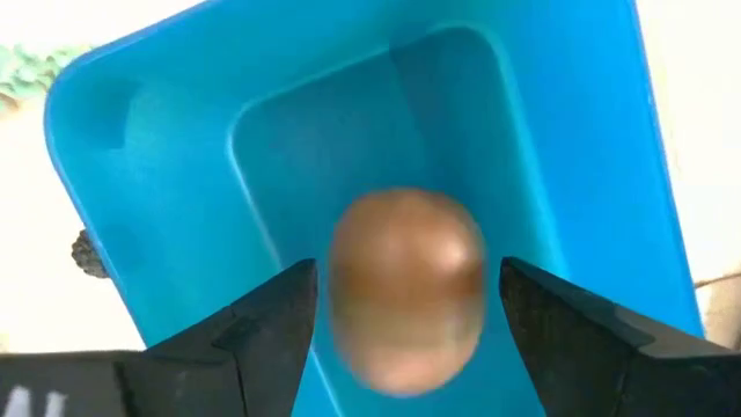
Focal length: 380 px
**Tell me the width of the brown round toy fruit at (408, 265) in the real world. (Unit: centimetres)**
4.6

**So how far away from us is the brown round toy fruit at (408, 265) in this picture, in centimetres?**
10.3

